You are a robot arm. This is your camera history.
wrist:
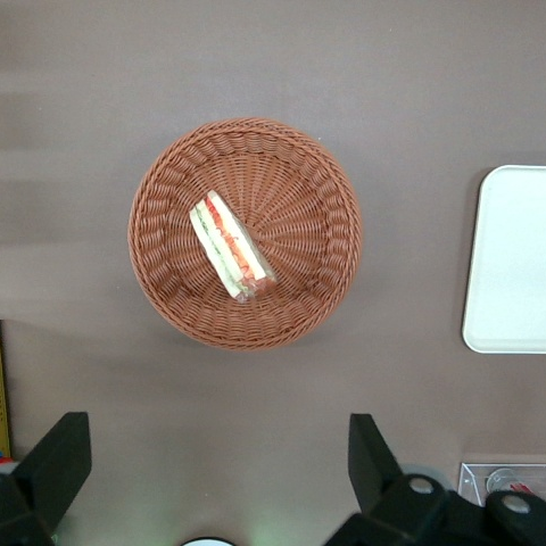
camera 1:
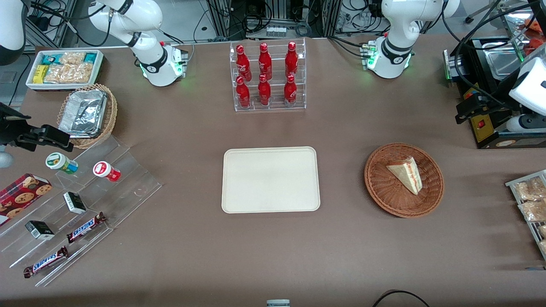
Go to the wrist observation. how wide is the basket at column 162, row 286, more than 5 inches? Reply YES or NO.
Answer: YES
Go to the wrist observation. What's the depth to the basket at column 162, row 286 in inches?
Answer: Along the camera's viewing axis, the basket at column 162, row 286 is 23.1 inches out.
